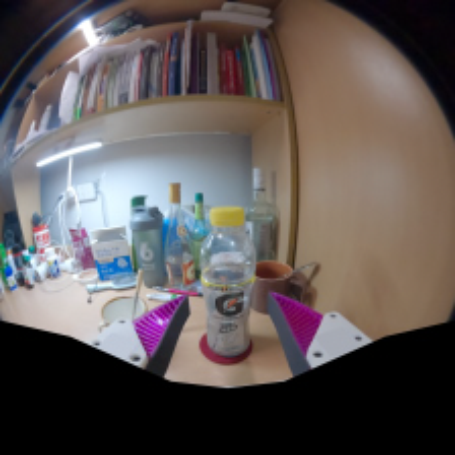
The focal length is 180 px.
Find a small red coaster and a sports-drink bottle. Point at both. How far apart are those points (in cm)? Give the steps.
Small red coaster: at (228, 360), depth ≈ 23.2 cm
Sports-drink bottle: at (228, 281), depth ≈ 19.0 cm
Difference in the image plane ≈ 16.3 cm
Depth difference = 23.2 - 19.0 = 4.2 cm
Total distance = √(difference in the image plane² + depth difference²) = √(16.3² + 4.2²) = 16.8 cm
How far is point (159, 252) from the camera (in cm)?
44.6
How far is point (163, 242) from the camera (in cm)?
45.9
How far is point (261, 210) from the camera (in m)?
0.460
